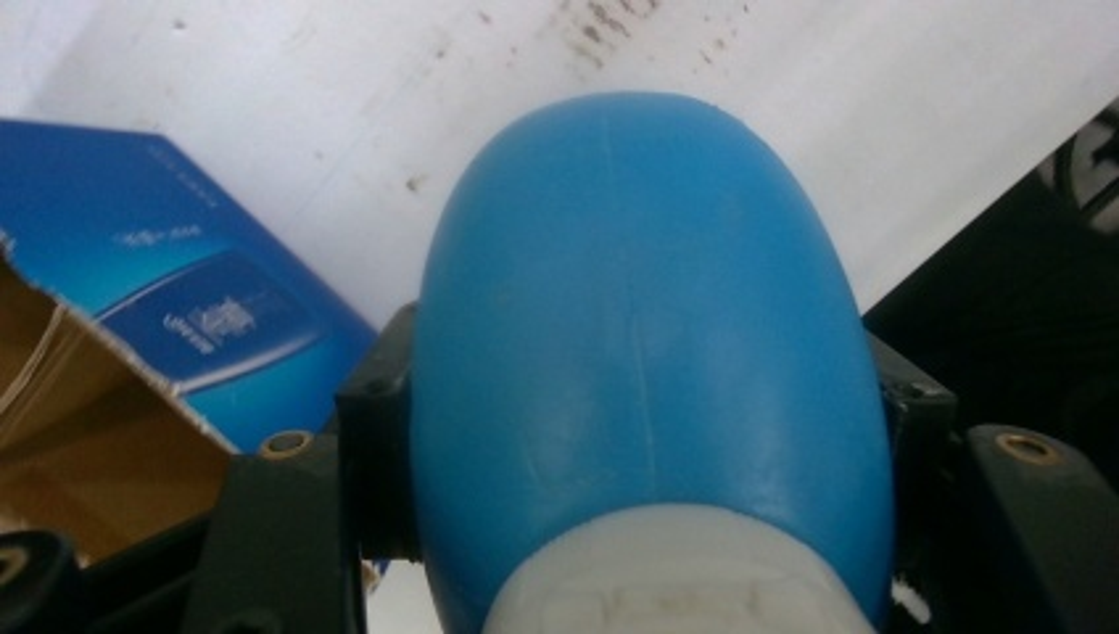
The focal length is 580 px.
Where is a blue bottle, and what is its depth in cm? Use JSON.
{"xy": [647, 416], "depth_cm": 6.7}
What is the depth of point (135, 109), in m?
0.34
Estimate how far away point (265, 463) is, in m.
0.07
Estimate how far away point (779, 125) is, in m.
0.33
